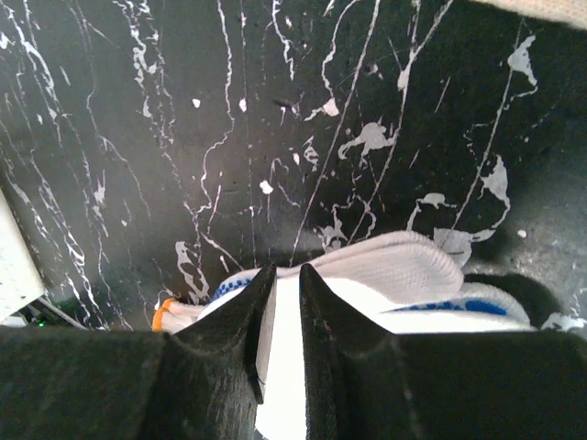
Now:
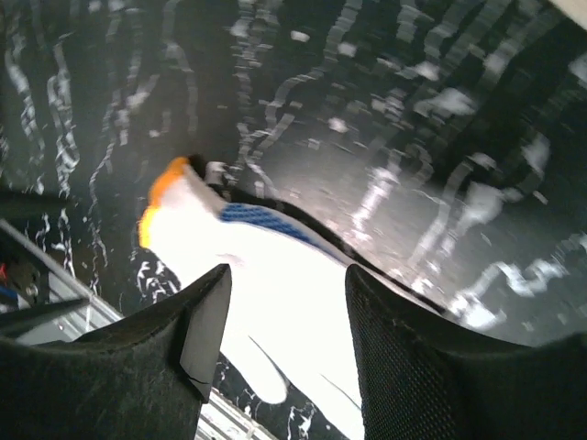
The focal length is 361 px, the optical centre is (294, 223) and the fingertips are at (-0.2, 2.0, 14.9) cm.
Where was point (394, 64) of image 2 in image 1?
[301, 111]
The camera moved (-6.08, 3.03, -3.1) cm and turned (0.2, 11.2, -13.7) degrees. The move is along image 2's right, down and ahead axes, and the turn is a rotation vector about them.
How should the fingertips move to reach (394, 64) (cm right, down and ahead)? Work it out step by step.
Match in image 1: (301, 111)
Lens distortion: small
Without the rotation = (301, 111) rotated by (-0.2, -11.2, 13.7) degrees = (257, 108)
Disparity in x = 257 - 394 = -137 px
Pixels from centre = 257 - 294 = -37 px
Depth = (focal length × move right - pixels from centre × move ahead) / disparity = (361 × (-6.08) - (-37) × (-3.1)) / (-137) = (-2194.88 - 114.7) / (-137) = -2309.58 / (-137) = 16.9 cm
Right of the camera = (x - centre x) × depth / focal length = (394 - 294) × 16.9 / 361 = 4.7 cm
Down from the camera = (y - centre y) × depth / focal length = (64 - 223) × 16.9 / 361 = -7.4 cm
From the fingertips = (right, down, depth) - fingertips = (4.7, -7.4, 16.9) - (-0.2, 2.0, 14.9) = (4.9, -9.4, 2.0) cm
Would closing now pinch that exact spot? no
